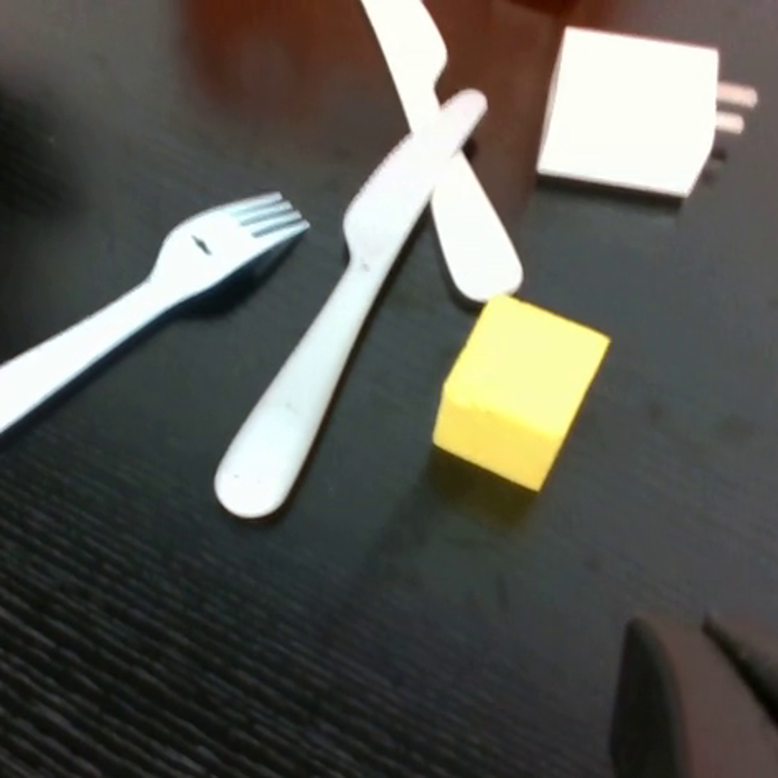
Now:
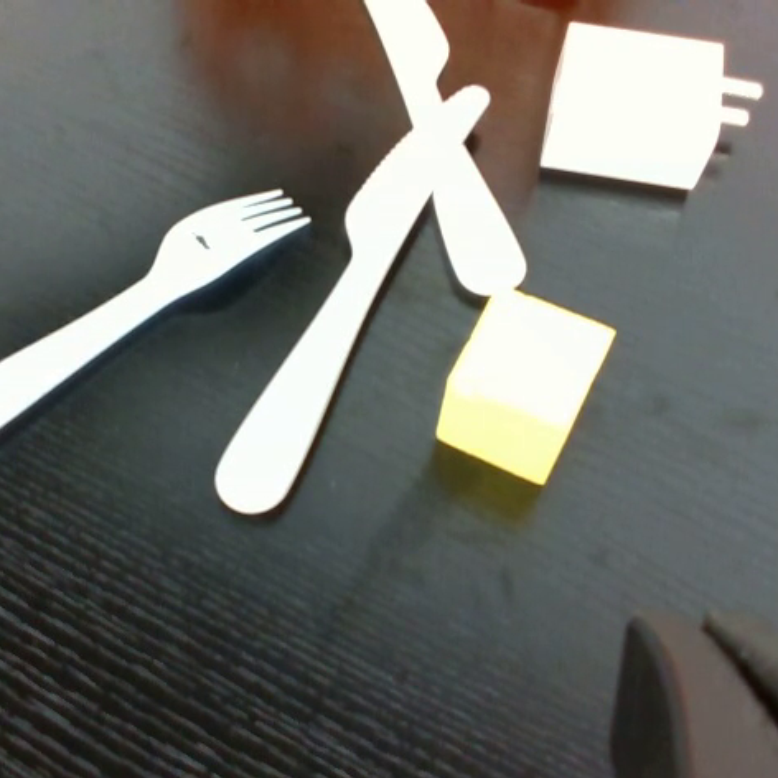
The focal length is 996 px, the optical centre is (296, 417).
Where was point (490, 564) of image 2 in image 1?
[485, 569]
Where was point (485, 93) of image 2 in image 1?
[482, 98]
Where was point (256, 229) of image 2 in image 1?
[255, 234]
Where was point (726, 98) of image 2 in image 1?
[720, 104]
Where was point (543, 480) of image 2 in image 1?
[538, 486]
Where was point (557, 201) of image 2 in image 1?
[554, 208]
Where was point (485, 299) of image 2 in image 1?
[481, 305]
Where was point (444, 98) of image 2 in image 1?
[441, 102]
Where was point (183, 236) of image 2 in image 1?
[183, 240]
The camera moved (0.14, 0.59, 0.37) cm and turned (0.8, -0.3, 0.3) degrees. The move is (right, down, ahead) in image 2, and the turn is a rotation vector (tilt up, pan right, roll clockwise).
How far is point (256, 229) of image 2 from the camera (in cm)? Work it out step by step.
In image 1: (255, 234)
Lens distortion: small
With the camera's turn undone = (255, 234) rotated by (-0.8, 0.3, -0.3) degrees = (259, 249)
Shift in y = 249 - 229 = 20 px
Pixels from centre = 249 - 417 = -168 px
Depth = (focal length · move down - pixels from centre · move ahead) / shift = (996 · 0.59 - (-168) · 0.37) / 20 = (587.64 - (-62.16)) / 20 = 649.8 / 20 = 32.5 cm
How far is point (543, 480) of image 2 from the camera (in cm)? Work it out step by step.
In image 1: (538, 486)
Lens distortion: small
With the camera's turn undone = (538, 486) rotated by (-0.8, 0.3, -0.3) degrees = (544, 499)
Shift in y = 499 - 480 = 19 px
Pixels from centre = 499 - 417 = 82 px
Depth = (focal length · move down - pixels from centre · move ahead) / shift = (996 · 0.59 - 82 · 0.37) / 19 = (587.64 - 30.34) / 19 = 557.3 / 19 = 29.3 cm
